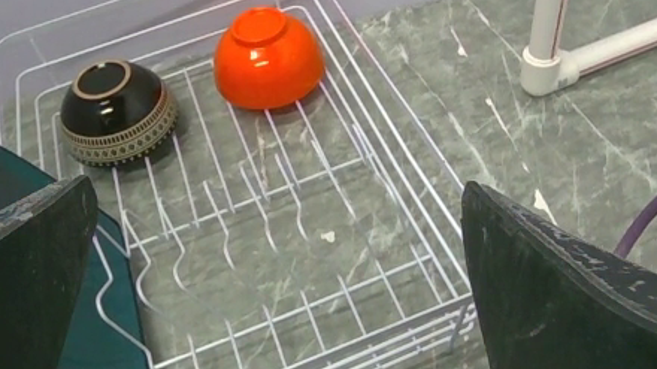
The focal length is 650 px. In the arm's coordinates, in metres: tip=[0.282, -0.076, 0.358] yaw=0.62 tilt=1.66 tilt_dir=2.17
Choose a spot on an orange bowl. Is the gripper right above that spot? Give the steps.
Orange bowl: pixel (266, 63)
Spot straight below the gripper: below the picture
Offset right in the picture ≈ -0.063 m
Offset up in the picture ≈ 0.359 m
Picture right, in the arm's axes = (cos(yaw), sin(yaw)) = (cos(0.62), sin(0.62)) = (0.814, 0.581)
Picture up, in the arm's axes = (-sin(yaw), cos(yaw)) = (-0.581, 0.814)
Move = offset right × picture right + offset up × picture up = -0.063 × (0.814, 0.581) + 0.359 × (-0.581, 0.814) = (-0.260, 0.256) m
New position = tip + move = (0.282, -0.076) + (-0.260, 0.256) = (0.022, 0.180) m
Length of the move = √((-0.260)² + 0.256²) = 0.365 m
Lined up (within 0.02 m)? 0.365 ≥ 0.02, so no
